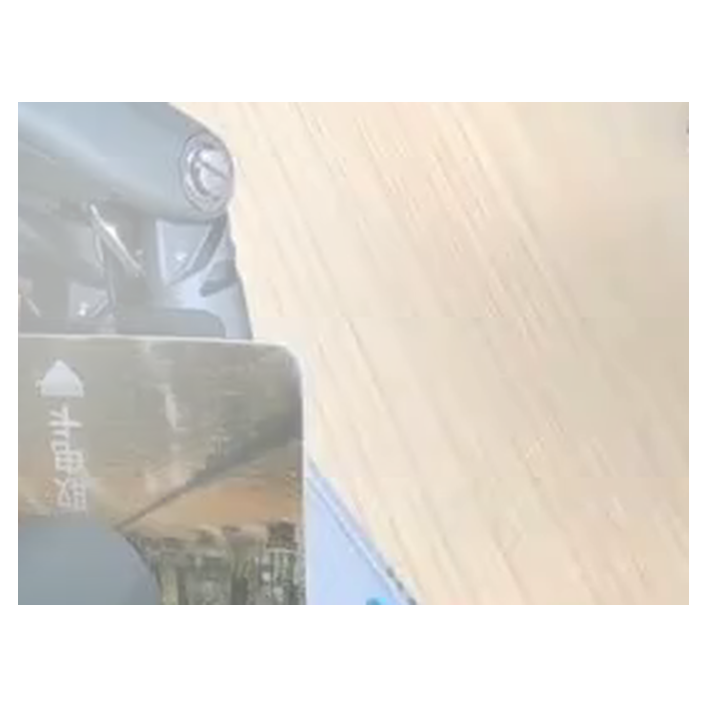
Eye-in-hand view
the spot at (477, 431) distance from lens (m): 0.28
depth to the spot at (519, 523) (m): 0.28
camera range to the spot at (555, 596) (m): 0.27
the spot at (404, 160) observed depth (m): 0.32
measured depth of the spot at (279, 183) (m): 0.29
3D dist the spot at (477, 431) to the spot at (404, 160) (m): 0.09
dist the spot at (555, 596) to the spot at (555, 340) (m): 0.08
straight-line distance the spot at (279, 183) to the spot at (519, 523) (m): 0.11
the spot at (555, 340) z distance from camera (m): 0.32
